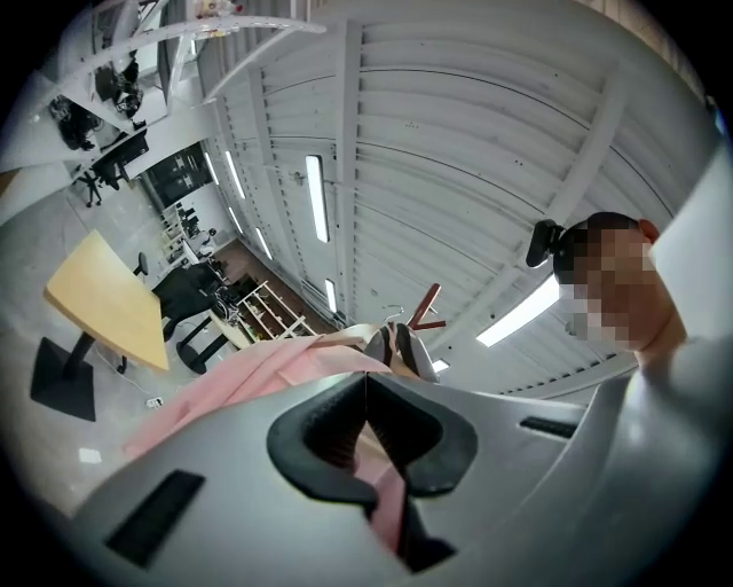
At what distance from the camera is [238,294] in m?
4.481

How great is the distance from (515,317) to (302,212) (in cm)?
341.2

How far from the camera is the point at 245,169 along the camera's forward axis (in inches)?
116.37

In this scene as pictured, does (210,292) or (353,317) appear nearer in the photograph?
(210,292)

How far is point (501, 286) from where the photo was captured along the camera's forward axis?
137.5 centimetres

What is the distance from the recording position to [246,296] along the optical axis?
14.385 feet

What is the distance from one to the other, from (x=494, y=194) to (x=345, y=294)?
9.708 ft

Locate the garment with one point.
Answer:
[230,384]

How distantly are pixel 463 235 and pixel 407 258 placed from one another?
80.5 cm

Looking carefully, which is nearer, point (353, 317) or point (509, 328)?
point (509, 328)

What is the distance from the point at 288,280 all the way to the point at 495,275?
4881 mm

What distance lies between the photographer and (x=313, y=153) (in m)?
1.911

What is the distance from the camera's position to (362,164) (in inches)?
65.40

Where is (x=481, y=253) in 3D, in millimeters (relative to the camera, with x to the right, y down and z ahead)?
(1124, -358, 1504)

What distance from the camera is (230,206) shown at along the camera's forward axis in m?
4.144

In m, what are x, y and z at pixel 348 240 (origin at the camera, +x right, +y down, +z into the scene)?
(-0.266, -0.749, 2.519)

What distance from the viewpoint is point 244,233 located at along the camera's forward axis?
4.550 meters

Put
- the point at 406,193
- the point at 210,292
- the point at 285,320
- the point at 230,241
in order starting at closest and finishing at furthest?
the point at 210,292 < the point at 406,193 < the point at 285,320 < the point at 230,241
